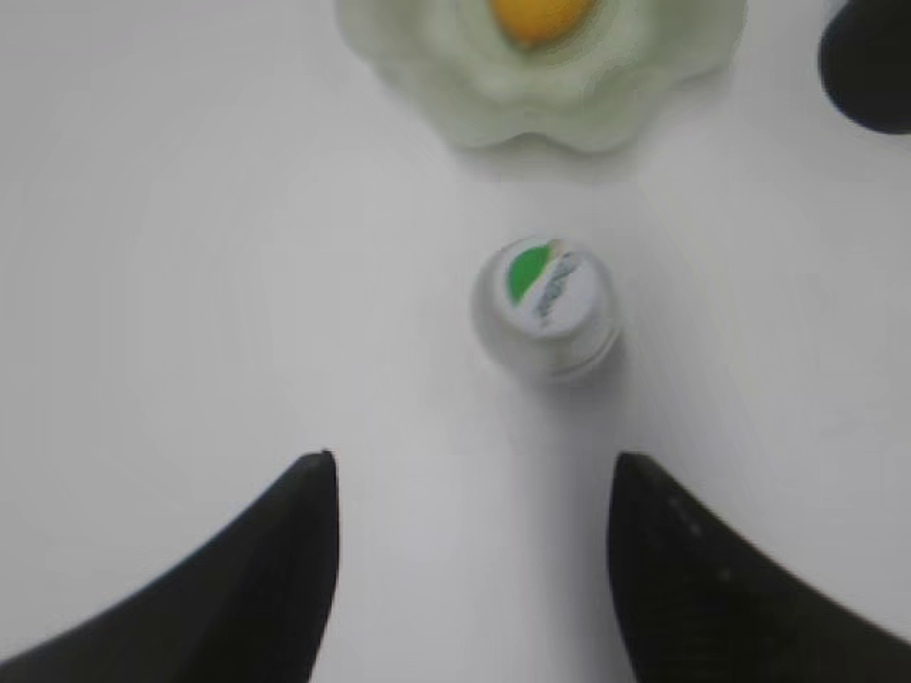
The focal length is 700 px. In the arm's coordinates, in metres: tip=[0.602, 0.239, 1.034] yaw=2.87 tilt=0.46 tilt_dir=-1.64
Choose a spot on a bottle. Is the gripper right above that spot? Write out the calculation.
Bottle: at (545, 312)
Going straight down, the gripper lands at: (509, 423)
Error right in the picture ~ 0.016 m
Error up in the picture ~ 0.047 m
Picture right, in the arm's axes = (cos(yaw), sin(yaw)) = (cos(2.87), sin(2.87)) = (-0.963, 0.268)
Picture up, in the arm's axes = (-sin(yaw), cos(yaw)) = (-0.268, -0.963)
Move = error right * picture right + error up * picture up = 0.016 * (-0.963, 0.268) + 0.047 * (-0.268, -0.963) = (-0.028, -0.041) m
Target = tip + move = (0.602, 0.239) + (-0.028, -0.041) = (0.574, 0.198) m
Distance to move = sqrt((-0.028)**2 + (-0.041)**2) = 0.050 m
Lined up (within 0.02 m)? 0.050 >= 0.02, so no
